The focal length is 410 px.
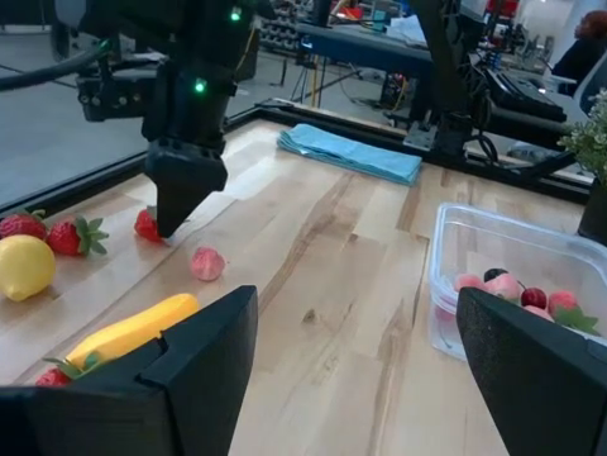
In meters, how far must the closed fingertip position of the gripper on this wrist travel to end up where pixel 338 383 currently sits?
0.201

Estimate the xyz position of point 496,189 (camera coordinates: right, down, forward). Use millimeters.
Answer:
(315, -63, 653)

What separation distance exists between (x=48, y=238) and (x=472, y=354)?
0.375 metres

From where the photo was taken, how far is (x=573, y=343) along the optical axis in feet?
0.231

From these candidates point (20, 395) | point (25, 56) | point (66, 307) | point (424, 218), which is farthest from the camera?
point (25, 56)

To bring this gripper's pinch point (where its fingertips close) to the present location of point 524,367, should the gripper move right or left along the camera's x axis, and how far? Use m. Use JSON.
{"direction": "right", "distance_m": 0.027}

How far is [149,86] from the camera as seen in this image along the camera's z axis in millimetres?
329

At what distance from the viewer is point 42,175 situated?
206.4cm

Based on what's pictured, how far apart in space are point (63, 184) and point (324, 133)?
0.427 m

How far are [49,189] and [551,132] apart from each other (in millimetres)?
955

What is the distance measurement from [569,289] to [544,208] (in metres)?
0.230

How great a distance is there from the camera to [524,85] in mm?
1084

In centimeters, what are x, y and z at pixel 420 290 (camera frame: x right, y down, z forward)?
(11.5, 6.1, 39.5)

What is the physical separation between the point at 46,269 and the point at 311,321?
209 millimetres

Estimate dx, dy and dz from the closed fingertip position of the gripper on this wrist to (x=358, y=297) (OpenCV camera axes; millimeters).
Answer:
(36, 43, 267)

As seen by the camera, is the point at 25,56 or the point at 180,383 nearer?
the point at 180,383

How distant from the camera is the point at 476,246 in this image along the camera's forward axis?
18.66 inches

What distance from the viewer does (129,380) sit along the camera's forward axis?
0.060 meters

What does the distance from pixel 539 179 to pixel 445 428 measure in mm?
573

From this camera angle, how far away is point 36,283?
0.312 m

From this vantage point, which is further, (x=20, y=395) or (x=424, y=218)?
(x=424, y=218)

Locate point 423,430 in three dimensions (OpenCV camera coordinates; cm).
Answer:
(7.8, 13.2, 26.2)

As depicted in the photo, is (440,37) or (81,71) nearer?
(81,71)

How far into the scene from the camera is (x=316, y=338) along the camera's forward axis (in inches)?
12.71

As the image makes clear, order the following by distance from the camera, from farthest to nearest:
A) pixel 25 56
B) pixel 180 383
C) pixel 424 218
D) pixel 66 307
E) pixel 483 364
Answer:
pixel 25 56 > pixel 424 218 > pixel 66 307 > pixel 483 364 > pixel 180 383

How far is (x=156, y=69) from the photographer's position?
0.326 meters

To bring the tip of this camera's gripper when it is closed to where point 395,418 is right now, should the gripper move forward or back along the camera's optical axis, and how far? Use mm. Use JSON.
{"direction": "forward", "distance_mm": 158}
